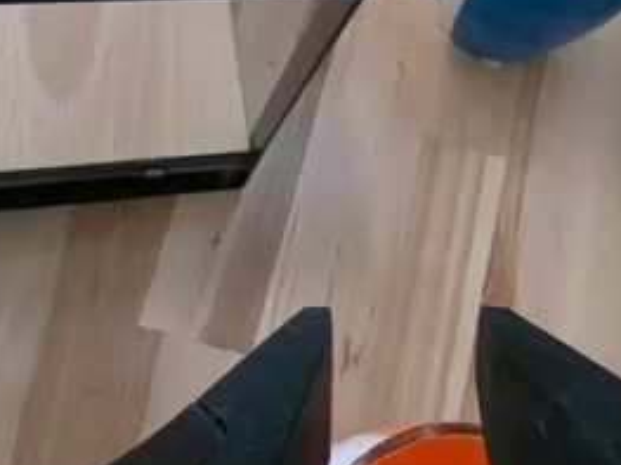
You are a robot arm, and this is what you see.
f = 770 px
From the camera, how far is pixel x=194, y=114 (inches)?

10.6

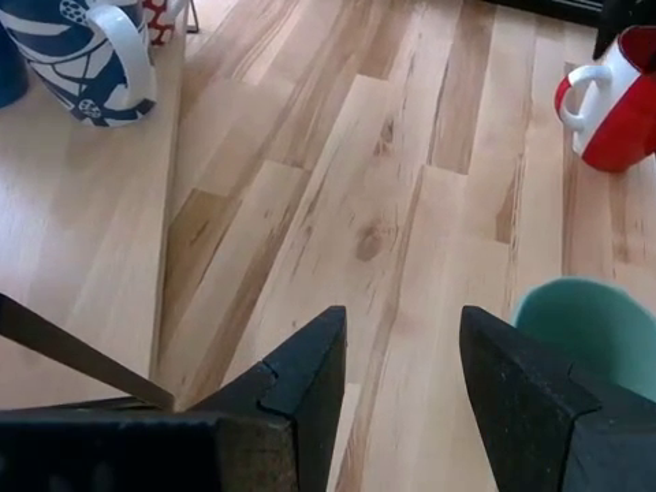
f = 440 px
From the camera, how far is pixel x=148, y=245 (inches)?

11.6

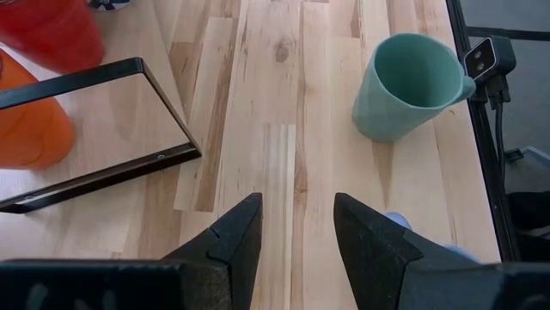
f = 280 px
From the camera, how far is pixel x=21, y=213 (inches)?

11.7

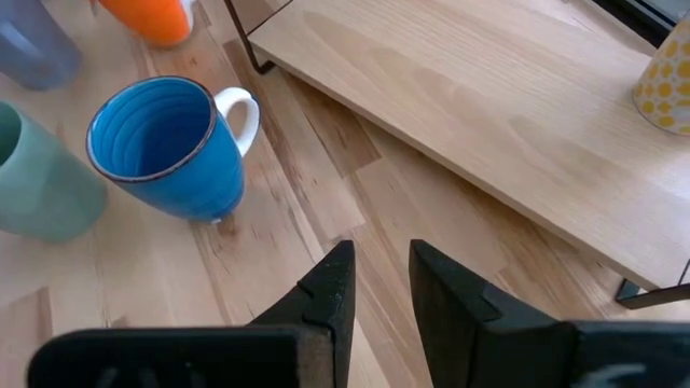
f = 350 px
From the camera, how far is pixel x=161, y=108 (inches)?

10.5

